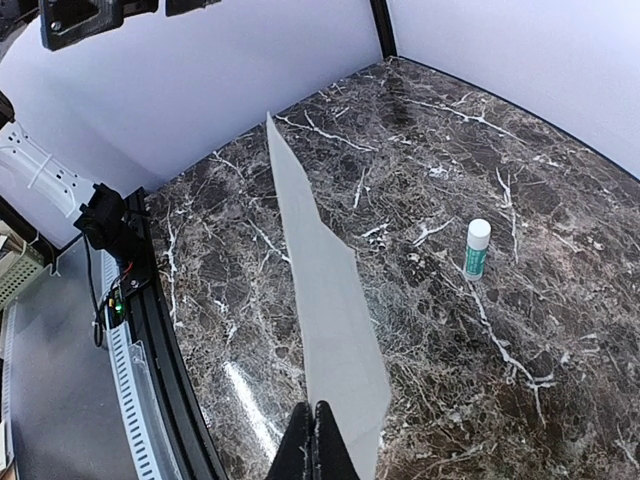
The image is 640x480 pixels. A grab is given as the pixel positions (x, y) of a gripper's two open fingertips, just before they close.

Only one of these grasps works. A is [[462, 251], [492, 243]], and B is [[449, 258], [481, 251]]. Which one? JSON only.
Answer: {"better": "A", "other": "finger_hits_object"}

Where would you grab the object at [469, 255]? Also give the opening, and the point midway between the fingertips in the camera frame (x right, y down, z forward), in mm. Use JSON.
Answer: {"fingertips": [[457, 242], [497, 249]], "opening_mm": 44, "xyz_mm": [177, 5, 335]}

